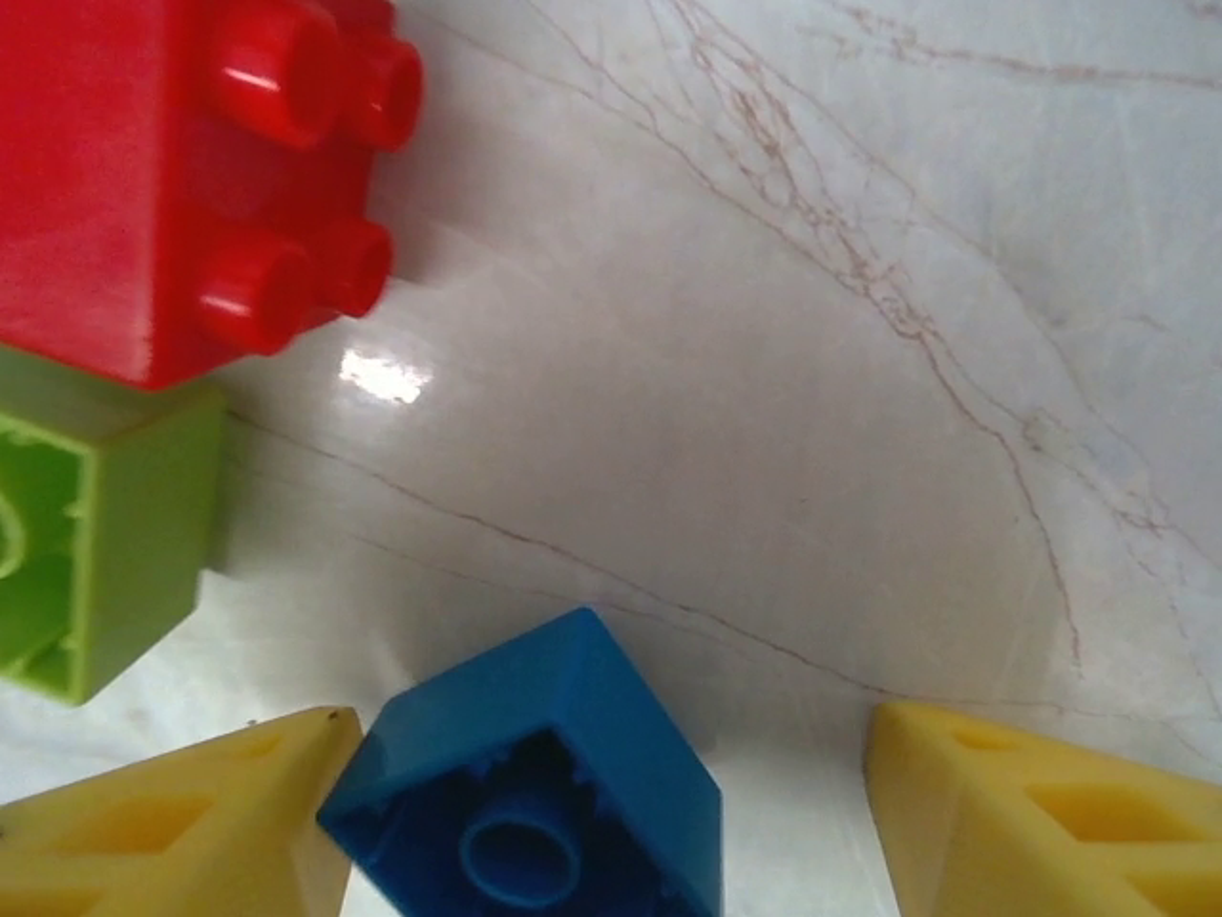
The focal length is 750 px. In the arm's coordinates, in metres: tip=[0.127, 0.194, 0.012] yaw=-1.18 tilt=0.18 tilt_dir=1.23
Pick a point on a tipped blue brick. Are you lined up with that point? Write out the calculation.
Tipped blue brick: pixel (537, 784)
Where the gripper would land: (614, 744)
Gap right in the image ≈ -0.006 m
Gap up in the image ≈ 0.007 m (measured in the arm's xy plane; from this camera angle, the point appears below the landing spot)
Image right, in the arm's axes = (cos(yaw), sin(yaw)) = (cos(-1.18), sin(-1.18)) = (0.381, -0.925)
Image up, in the arm's axes = (-sin(yaw), cos(yaw)) = (0.925, 0.381)
Move = gap right · image right + gap up · image up = -0.006 · (0.381, -0.925) + 0.007 · (0.925, 0.381) = (0.004, 0.008) m
Goal = tip + move = (0.127, 0.194) + (0.004, 0.008) = (0.131, 0.202) m
Length of the move = √(0.004² + 0.008²) = 0.009 m
Lined up (within 0.02 m)? 0.009 < 0.02, so yes
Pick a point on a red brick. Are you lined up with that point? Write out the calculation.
Red brick: pixel (182, 172)
Where the gripper would land: (614, 744)
Gap right in the image ≈ -0.025 m
Gap up in the image ≈ 0.066 m
Image right, in the arm's axes = (cos(yaw), sin(yaw)) = (cos(-1.18), sin(-1.18)) = (0.381, -0.925)
Image up, in the arm's axes = (-sin(yaw), cos(yaw)) = (0.925, 0.381)
Move = gap right · image right + gap up · image up = -0.025 · (0.381, -0.925) + 0.066 · (0.925, 0.381) = (0.052, 0.048) m
Goal = tip + move = (0.127, 0.194) + (0.052, 0.048) = (0.179, 0.242) m
Length of the move = √(0.052² + 0.048²) = 0.071 m
Lined up (within 0.02 m)? 0.071 ≥ 0.02, so no
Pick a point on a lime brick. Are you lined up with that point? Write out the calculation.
Lime brick: pixel (96, 554)
Where the gripper would land: (614, 744)
Gap right in the image ≈ -0.047 m
Gap up in the image ≈ 0.033 m
Image right, in the arm's axes = (cos(yaw), sin(yaw)) = (cos(-1.18), sin(-1.18)) = (0.381, -0.925)
Image up, in the arm's axes = (-sin(yaw), cos(yaw)) = (0.925, 0.381)
Move = gap right · image right + gap up · image up = -0.047 · (0.381, -0.925) + 0.033 · (0.925, 0.381) = (0.013, 0.056) m
Goal = tip + move = (0.127, 0.194) + (0.013, 0.056) = (0.140, 0.250) m
Length of the move = √(0.013² + 0.056²) = 0.057 m
Lined up (within 0.02 m)? 0.057 ≥ 0.02, so no
